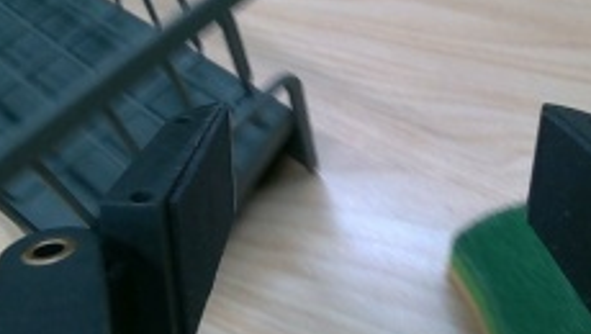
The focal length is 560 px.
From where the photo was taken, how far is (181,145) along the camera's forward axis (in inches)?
3.38

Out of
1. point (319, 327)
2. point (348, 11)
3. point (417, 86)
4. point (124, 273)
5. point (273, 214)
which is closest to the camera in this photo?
point (124, 273)

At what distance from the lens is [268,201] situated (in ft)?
0.734

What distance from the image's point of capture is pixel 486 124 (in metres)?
0.226

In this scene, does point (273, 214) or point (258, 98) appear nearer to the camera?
point (258, 98)

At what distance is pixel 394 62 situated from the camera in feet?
0.834

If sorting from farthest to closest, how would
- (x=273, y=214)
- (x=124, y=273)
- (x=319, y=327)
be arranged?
(x=273, y=214) → (x=319, y=327) → (x=124, y=273)

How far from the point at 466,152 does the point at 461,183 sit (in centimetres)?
1.5

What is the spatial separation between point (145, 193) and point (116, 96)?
0.216 feet

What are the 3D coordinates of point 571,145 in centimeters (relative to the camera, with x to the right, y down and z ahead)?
(4.4, -0.3, 8.6)

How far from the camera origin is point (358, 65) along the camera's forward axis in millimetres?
257

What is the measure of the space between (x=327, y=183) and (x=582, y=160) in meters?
0.144

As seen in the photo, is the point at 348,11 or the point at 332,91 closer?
the point at 332,91

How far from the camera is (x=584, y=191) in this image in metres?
0.083

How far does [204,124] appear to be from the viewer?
0.304ft

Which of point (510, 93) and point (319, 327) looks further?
point (510, 93)

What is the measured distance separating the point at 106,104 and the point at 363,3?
0.605 feet

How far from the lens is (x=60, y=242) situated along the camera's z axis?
2.77 inches

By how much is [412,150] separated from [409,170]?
1.0 cm

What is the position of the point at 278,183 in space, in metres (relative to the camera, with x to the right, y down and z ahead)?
(-0.006, 0.006, 0.228)

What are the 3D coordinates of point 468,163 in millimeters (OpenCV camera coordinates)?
(69, -2, 217)

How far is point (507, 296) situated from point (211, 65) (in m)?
0.133

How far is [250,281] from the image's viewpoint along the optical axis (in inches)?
8.12
